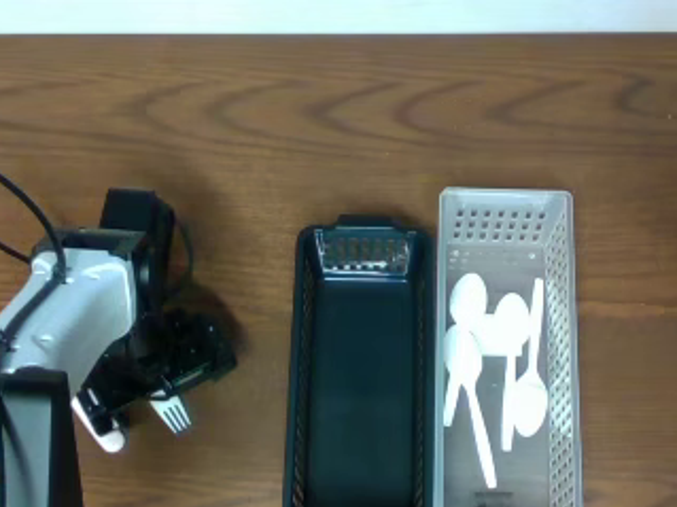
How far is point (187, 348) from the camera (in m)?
0.85
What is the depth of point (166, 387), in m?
0.84
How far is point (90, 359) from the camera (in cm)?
61.1
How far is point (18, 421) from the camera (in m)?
0.49
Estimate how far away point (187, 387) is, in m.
0.86
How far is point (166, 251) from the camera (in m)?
0.79
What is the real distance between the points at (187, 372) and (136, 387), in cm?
4.6
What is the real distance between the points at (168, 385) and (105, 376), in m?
0.06
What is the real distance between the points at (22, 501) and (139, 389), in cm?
35.6
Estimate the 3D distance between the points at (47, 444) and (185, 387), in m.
0.37
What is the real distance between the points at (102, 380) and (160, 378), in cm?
5.4
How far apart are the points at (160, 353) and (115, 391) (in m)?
0.07
